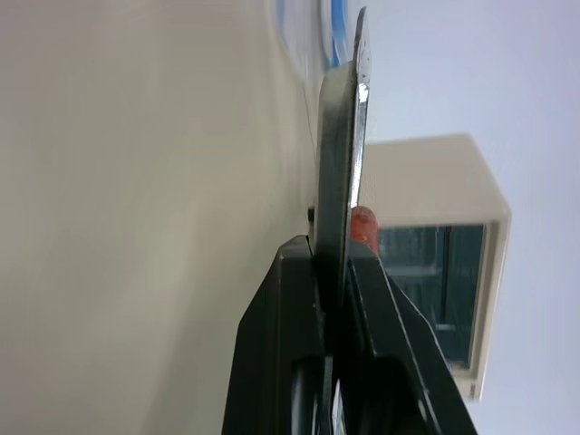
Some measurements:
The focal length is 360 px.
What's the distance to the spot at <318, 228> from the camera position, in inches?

2.7 inches.

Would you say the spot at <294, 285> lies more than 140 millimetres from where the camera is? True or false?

False.

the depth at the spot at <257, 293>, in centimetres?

6.9 centimetres.

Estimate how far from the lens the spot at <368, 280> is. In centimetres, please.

6.6 centimetres.

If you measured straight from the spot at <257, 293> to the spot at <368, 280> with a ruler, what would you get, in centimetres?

2.1 centimetres.

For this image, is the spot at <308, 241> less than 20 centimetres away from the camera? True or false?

True.

